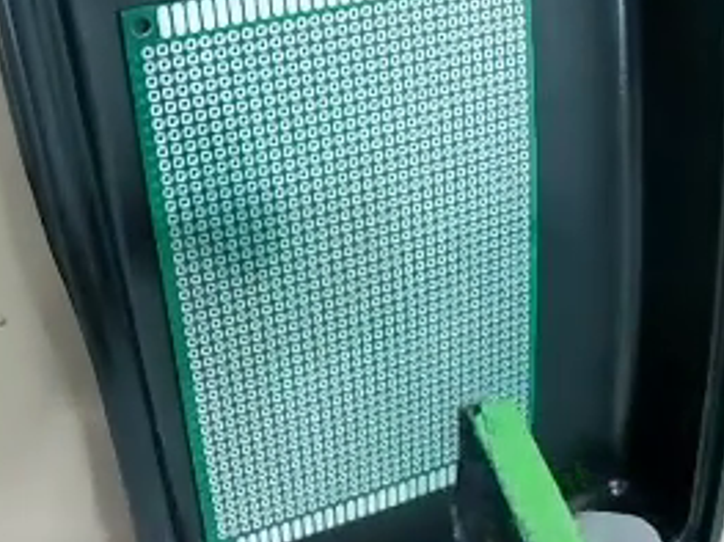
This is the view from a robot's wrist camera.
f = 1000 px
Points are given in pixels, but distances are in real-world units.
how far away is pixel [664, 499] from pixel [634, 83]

0.103 m.

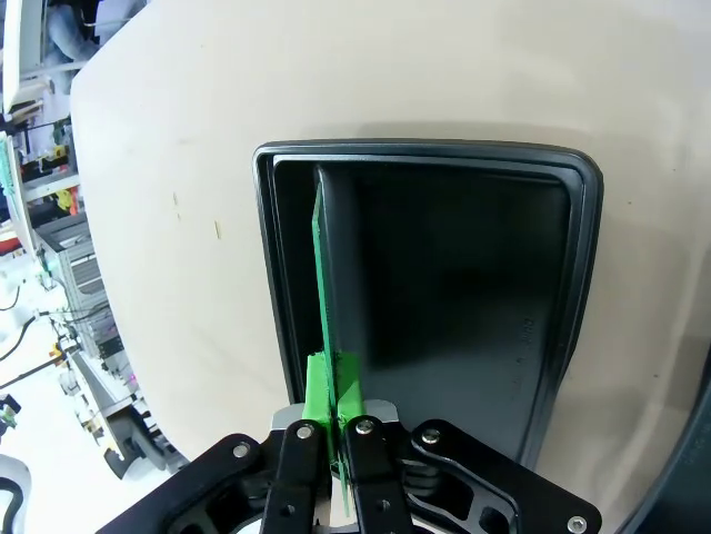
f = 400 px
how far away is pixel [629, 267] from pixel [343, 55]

0.145 m.

